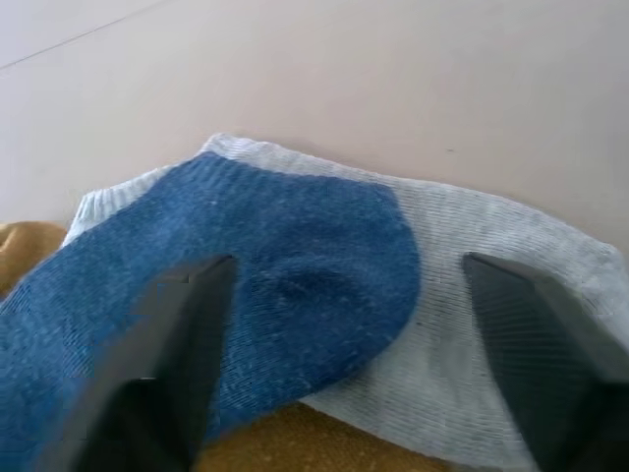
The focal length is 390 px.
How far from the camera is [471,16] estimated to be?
15.9cm

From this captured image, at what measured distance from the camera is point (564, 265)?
97 mm

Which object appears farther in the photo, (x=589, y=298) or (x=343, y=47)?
(x=343, y=47)

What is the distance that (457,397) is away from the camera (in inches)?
3.63

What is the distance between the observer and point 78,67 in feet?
0.759

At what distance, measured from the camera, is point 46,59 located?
246mm

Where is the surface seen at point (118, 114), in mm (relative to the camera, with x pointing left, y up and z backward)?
(101, 64, -199)

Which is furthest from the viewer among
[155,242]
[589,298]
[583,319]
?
[155,242]

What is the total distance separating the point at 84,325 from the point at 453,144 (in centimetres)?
13.1

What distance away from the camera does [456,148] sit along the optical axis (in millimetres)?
133

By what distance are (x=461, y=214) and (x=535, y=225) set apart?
0.064 ft

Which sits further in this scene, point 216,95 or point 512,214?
point 216,95

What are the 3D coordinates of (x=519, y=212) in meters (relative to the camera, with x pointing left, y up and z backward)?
(-0.059, 0.007, -0.110)

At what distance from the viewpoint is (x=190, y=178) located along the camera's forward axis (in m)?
0.128

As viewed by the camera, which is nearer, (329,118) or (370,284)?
(370,284)

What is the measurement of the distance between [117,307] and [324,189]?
0.070 meters

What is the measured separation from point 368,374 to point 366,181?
6.2 centimetres

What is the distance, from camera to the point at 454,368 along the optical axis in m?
0.095

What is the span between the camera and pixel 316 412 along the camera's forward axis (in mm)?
103

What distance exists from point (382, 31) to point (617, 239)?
0.123m

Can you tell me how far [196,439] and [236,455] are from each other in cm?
3.4

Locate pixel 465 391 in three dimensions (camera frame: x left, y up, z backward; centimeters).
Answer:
(-3.6, -3.7, -9.2)

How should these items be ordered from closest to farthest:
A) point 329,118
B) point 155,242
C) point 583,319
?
1. point 583,319
2. point 155,242
3. point 329,118
